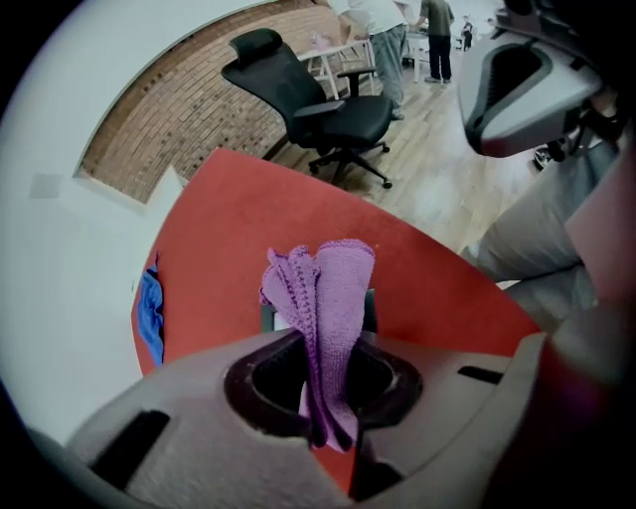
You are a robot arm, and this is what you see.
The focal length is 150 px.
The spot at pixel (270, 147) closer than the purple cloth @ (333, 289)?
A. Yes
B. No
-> B
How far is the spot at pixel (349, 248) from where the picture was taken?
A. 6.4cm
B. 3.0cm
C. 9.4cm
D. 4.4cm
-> C
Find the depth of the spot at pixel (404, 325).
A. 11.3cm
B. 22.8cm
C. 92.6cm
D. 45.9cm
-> A
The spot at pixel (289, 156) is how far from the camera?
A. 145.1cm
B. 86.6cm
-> A
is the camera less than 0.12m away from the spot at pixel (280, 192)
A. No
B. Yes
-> A
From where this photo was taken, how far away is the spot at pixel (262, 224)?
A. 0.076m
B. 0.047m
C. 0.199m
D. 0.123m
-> C
